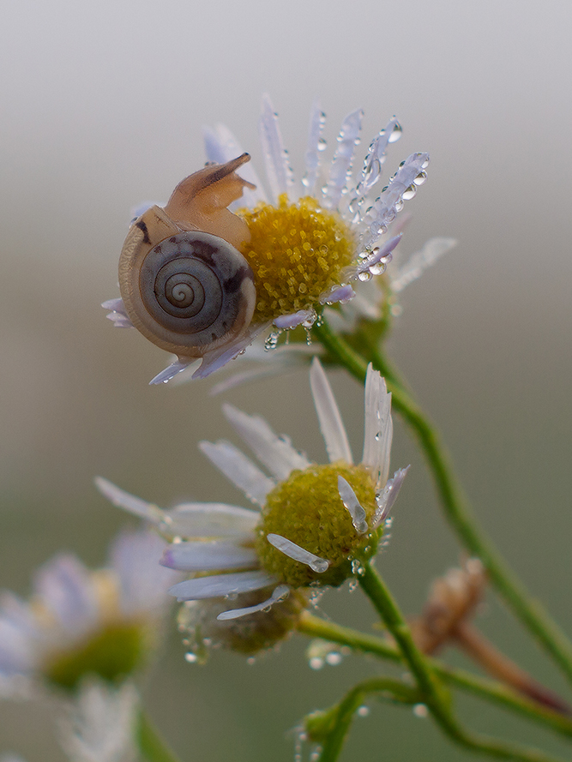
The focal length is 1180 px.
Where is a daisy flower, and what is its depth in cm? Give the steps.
Position in the image: (304, 225)
Opposite edges: (160, 381), (392, 119)
Apparent span = √((392 - 160)² + (381 - 119)²) = 350 px
Real span ≈ 1.7 cm
Distance = focal length · real span / apparent span = 1180 · 1.7 / 350 = 5.7 cm
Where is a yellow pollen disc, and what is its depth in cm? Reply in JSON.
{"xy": [317, 524], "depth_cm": 5.5}
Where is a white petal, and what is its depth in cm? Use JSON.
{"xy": [377, 427], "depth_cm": 5.5}
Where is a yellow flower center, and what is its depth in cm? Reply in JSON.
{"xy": [294, 255], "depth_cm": 5.7}
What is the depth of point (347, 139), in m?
0.06
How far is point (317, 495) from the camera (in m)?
0.06
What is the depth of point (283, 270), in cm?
5.6
